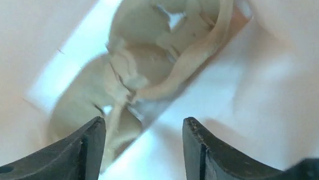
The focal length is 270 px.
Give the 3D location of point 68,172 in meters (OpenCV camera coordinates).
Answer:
(-0.029, 0.027, 0.084)

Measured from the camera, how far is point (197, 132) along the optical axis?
0.380 feet

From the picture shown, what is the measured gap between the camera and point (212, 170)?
7.9cm

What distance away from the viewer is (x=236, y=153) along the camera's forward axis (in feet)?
0.302

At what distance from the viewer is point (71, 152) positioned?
0.300ft

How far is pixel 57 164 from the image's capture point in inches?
3.13

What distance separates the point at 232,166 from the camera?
0.260ft

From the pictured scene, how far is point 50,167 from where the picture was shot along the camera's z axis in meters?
0.076

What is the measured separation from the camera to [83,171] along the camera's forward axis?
101 millimetres

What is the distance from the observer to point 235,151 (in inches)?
3.70

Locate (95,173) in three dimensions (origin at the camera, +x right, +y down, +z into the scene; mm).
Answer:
(-30, 39, 123)
